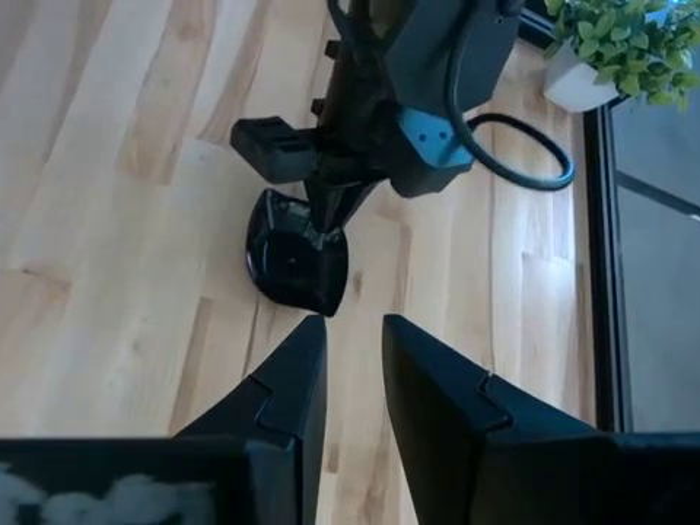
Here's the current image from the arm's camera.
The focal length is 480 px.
true width of the white pot @ x=570, y=88 (centimetres)	7.5
the white pot @ x=570, y=88 depth estimate (centimetres)	54.4
the white pot @ x=570, y=88–the plant @ x=635, y=44 distance (centimetres)	8.7
